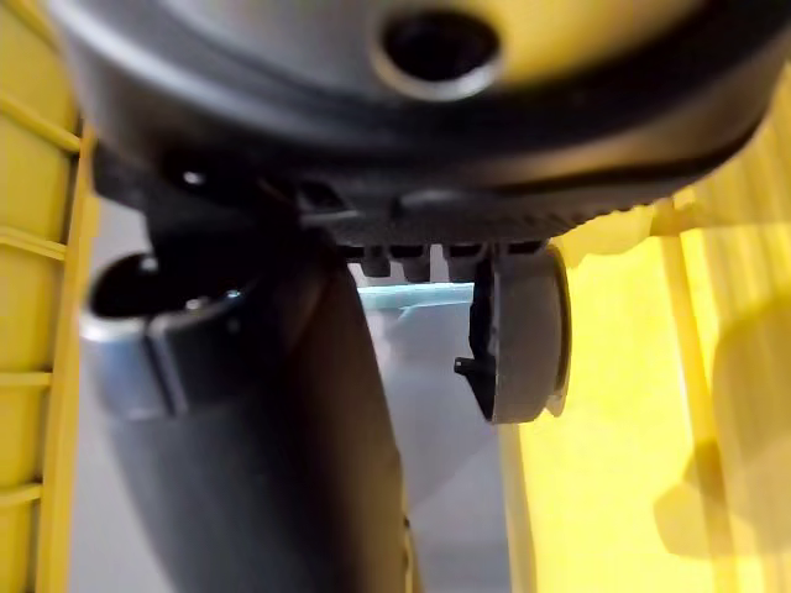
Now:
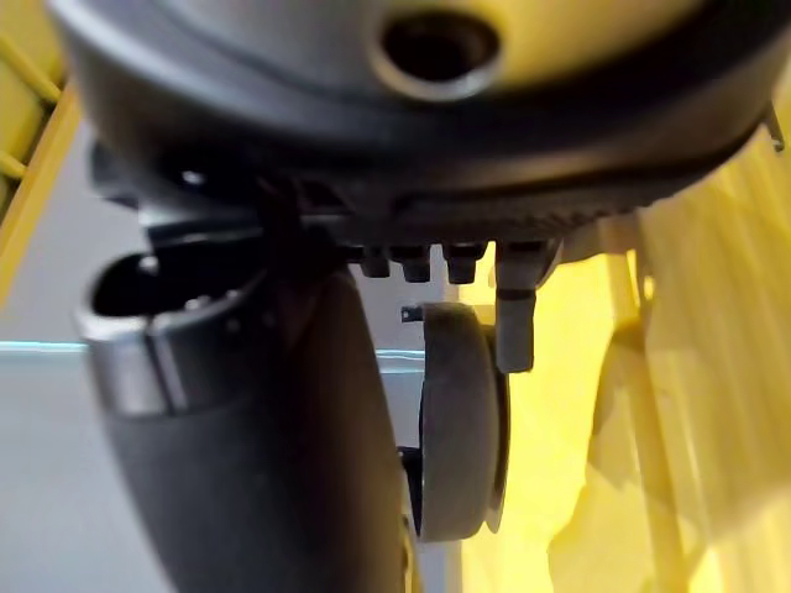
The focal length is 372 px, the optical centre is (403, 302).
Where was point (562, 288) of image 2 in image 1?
hidden
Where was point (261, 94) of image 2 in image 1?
moved
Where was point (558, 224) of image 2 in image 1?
on the gripper
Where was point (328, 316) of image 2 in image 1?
on the gripper
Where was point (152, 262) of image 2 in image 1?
on the gripper
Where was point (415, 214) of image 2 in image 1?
on the gripper
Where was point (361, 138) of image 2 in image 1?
on the gripper
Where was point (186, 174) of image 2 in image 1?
on the gripper
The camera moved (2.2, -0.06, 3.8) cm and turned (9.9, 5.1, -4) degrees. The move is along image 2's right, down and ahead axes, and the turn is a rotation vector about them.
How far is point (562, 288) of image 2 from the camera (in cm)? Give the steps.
Same point in image 1: hidden, so can't triangulate
Estimated depth: about 13.1 cm
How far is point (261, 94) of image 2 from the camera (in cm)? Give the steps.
Same point in image 1: it moved, so can't triangulate
Estimated depth: about 4.2 cm
